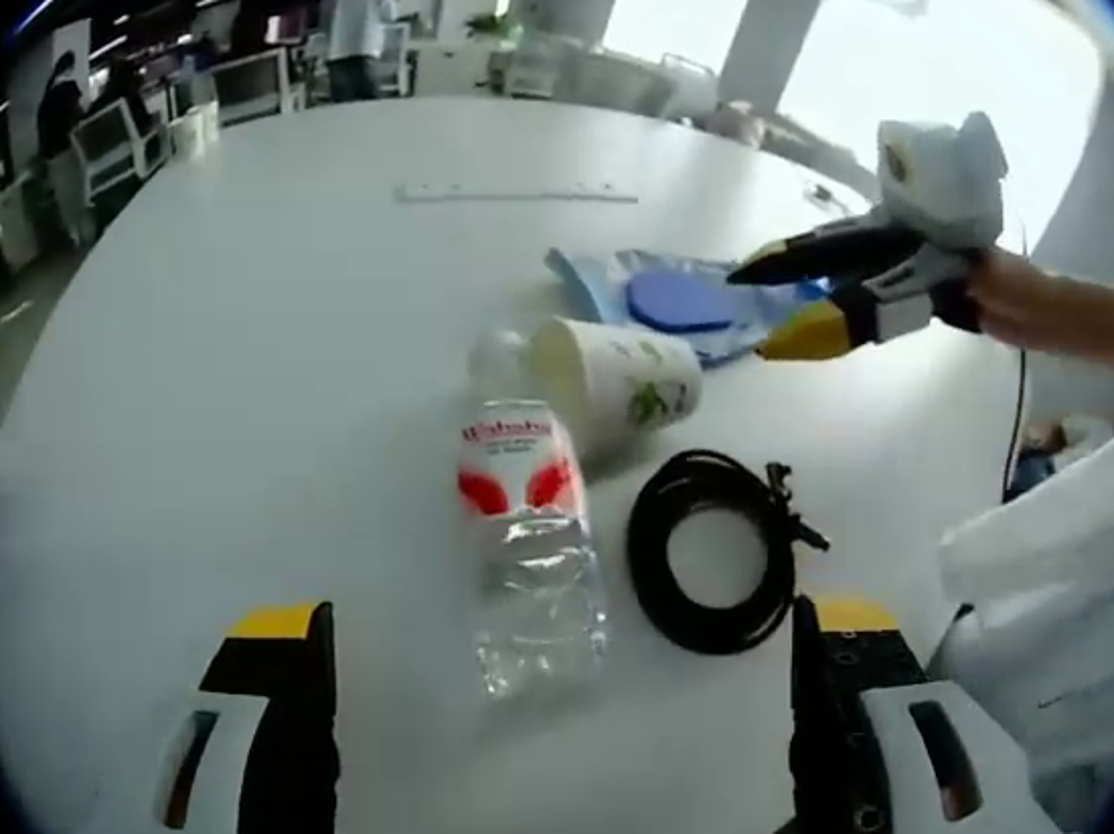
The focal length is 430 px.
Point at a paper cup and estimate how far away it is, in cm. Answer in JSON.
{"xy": [618, 383], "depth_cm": 19.6}
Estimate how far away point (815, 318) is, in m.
0.176
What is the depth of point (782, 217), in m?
0.631
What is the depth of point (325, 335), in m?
0.255
